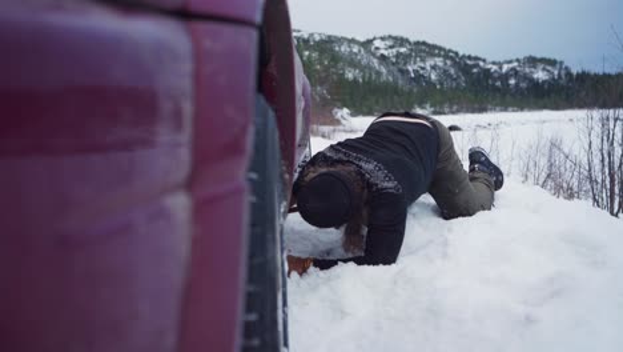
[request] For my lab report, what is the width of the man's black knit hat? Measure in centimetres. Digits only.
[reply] 21
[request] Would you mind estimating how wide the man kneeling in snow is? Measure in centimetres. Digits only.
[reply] 57
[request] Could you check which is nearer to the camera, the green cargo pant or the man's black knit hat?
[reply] man's black knit hat
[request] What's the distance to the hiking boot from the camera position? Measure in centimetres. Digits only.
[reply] 403
